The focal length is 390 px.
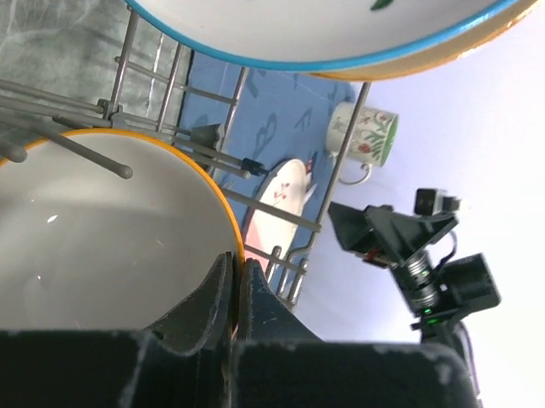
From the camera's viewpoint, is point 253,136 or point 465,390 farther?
point 253,136

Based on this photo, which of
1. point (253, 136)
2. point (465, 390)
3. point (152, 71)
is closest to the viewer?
point (465, 390)

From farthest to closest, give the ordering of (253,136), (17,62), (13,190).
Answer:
(253,136) → (17,62) → (13,190)

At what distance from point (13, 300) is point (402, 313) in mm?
836

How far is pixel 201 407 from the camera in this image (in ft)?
0.187

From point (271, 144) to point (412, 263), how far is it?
0.238 m

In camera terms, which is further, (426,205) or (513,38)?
(513,38)

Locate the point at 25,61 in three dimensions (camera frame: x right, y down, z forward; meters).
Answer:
(-0.131, -0.076, 0.202)

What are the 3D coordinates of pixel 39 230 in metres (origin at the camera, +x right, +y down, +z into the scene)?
(-0.097, 0.011, 0.157)

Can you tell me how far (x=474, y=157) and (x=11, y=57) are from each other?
79.7 cm

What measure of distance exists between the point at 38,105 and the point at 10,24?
4.0 cm

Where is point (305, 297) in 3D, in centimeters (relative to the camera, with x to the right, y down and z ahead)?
(8.0, 22.9, 95.1)

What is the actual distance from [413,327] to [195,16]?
1.706 feet

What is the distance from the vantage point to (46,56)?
212 mm

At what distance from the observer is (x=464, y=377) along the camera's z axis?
32 millimetres

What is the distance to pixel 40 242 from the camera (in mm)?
157

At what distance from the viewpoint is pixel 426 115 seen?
81.4cm

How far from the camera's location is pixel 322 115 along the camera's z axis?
667 mm

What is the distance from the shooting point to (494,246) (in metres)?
0.783

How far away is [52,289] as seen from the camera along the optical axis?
6.20 inches

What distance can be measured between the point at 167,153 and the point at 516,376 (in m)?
0.880

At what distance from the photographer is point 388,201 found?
85.3 centimetres

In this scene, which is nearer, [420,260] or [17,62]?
[17,62]
